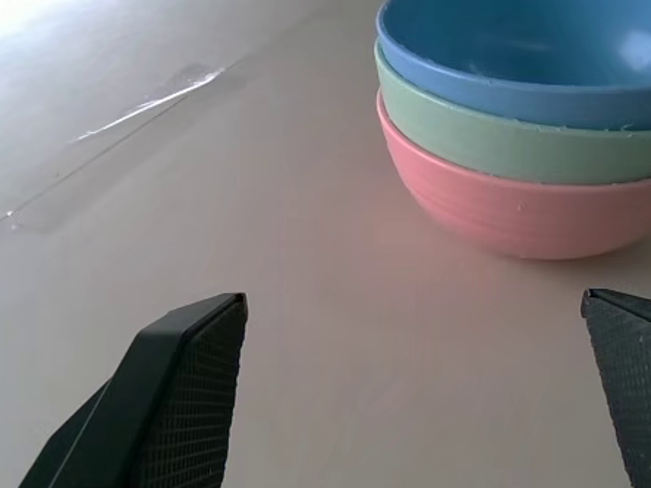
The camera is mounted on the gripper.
When you look at this photo, can you tell me which of the two, pixel (22, 27) or the green bowl at pixel (553, 142), is positioned farther away from the camera that took it?
[1] pixel (22, 27)
[2] the green bowl at pixel (553, 142)
1
Depth reading at pixel (200, 120)?
[1] 681 millimetres
[2] 196 millimetres
[3] 365 millimetres
[4] 105 millimetres
3
I need the actual distance from the green bowl at pixel (553, 142) to the pink bowl at pixel (541, 207), not the on-screen one.
[1] 24 millimetres
[2] 46 millimetres
1
Estimate the distance between the camera and the pink bowl at pixel (541, 207).
[1] 184 millimetres
[2] 764 millimetres
[3] 375 millimetres
1
When you look at this photo, can you tell me which of the two, pixel (189, 324) or pixel (249, 186), is positioned farther away from the camera that took it?
[1] pixel (189, 324)
[2] pixel (249, 186)
2
